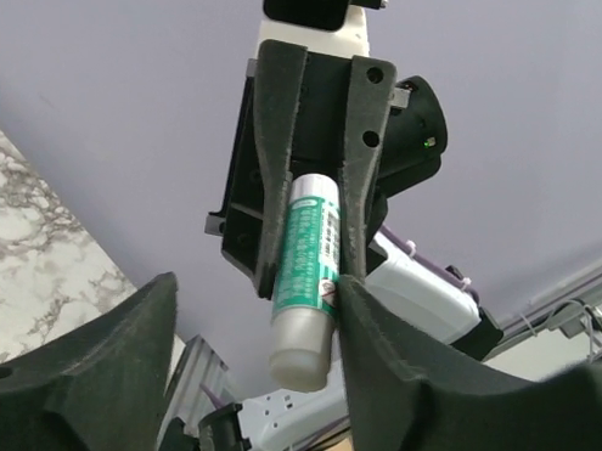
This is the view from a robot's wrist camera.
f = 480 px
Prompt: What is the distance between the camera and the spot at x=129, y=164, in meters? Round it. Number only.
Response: 0.79

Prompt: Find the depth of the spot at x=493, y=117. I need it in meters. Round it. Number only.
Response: 0.76

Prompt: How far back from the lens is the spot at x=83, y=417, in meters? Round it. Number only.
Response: 0.07

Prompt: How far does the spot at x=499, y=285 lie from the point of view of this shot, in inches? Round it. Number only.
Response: 33

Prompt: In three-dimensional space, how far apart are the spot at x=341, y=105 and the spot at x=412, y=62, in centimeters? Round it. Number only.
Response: 56

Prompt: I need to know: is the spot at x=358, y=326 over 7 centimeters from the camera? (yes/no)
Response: Yes.

